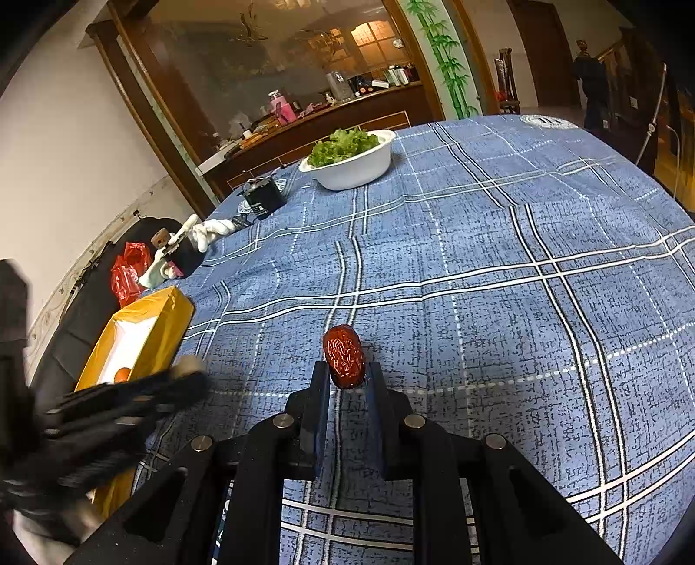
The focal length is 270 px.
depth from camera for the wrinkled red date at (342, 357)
0.118 m

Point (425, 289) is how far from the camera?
0.184 m

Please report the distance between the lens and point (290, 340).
0.200 m

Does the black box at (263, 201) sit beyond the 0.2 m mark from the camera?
yes

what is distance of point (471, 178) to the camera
0.263 m

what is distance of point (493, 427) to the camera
0.105 m

